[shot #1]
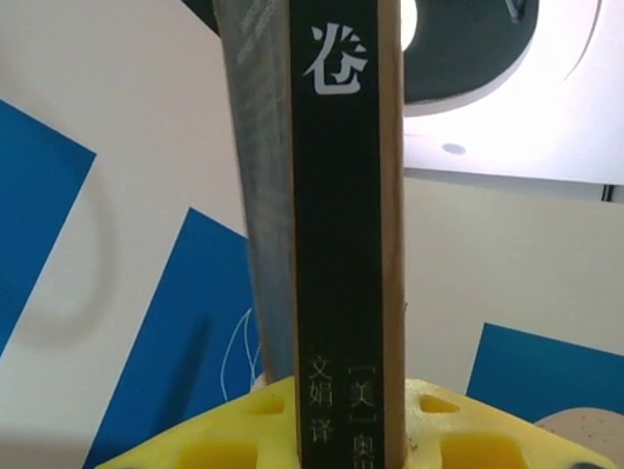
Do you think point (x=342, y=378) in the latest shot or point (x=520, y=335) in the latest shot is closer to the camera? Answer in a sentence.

That's point (x=342, y=378) in the latest shot.

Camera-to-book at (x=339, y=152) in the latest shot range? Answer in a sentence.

I'd estimate 62 millimetres.

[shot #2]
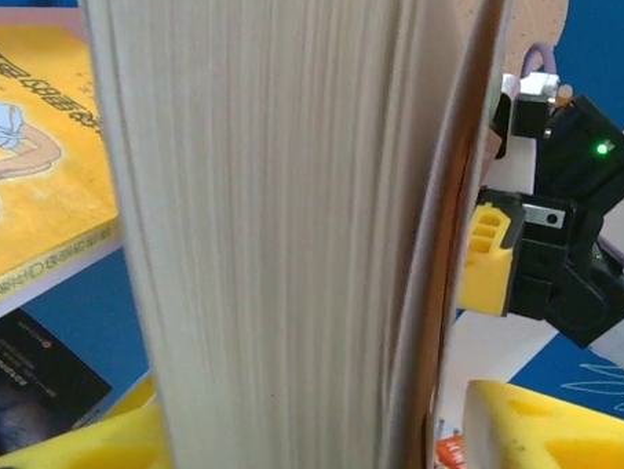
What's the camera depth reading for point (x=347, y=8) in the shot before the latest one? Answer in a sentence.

I'd estimate 59 millimetres.

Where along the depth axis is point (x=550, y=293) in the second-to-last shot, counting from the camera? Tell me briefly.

Estimated at 655 millimetres.

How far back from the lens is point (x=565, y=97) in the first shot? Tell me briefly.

About 2343 millimetres.

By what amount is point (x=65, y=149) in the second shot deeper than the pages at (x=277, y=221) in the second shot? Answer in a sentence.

Point (x=65, y=149) in the second shot is farther by 207 millimetres.

